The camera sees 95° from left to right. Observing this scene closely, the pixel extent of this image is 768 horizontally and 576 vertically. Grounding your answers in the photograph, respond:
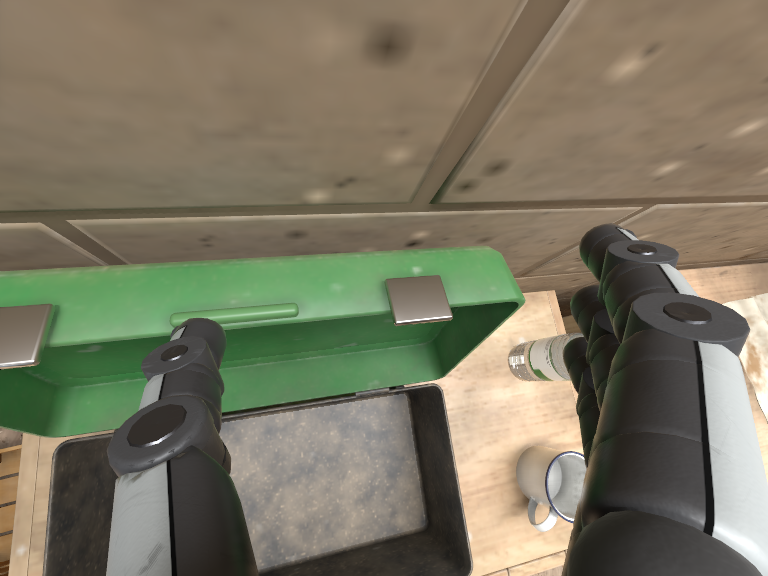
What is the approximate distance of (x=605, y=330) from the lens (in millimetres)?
103

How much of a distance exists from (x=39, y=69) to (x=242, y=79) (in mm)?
63

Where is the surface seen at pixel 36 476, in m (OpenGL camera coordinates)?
(-0.415, -0.225, -0.420)

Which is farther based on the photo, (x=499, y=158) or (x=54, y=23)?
(x=499, y=158)

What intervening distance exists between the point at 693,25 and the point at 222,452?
0.22m

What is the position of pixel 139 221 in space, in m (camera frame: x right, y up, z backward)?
(-0.152, 0.041, -0.217)

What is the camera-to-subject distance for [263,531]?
45.0cm

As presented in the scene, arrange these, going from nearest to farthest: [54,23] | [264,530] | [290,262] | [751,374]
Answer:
[54,23], [290,262], [264,530], [751,374]

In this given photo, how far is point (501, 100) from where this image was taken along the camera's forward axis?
0.16 meters

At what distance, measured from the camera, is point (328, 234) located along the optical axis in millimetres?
276

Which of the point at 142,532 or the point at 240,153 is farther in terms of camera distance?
the point at 240,153

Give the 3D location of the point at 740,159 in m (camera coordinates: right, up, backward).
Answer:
(0.253, 0.091, -0.249)

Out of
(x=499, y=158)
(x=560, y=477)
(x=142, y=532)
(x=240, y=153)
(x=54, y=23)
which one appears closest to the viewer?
(x=142, y=532)

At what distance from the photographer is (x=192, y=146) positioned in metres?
0.16

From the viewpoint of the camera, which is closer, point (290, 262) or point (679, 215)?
point (290, 262)

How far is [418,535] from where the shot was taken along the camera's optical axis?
0.48 metres

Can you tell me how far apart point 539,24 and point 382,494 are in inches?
21.01

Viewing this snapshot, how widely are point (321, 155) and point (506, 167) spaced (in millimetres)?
113

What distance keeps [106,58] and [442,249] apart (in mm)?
209

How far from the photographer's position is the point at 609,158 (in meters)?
0.22

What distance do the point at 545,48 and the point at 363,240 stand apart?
0.619 ft

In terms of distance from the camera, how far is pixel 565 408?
59.2cm

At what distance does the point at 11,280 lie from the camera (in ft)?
0.65
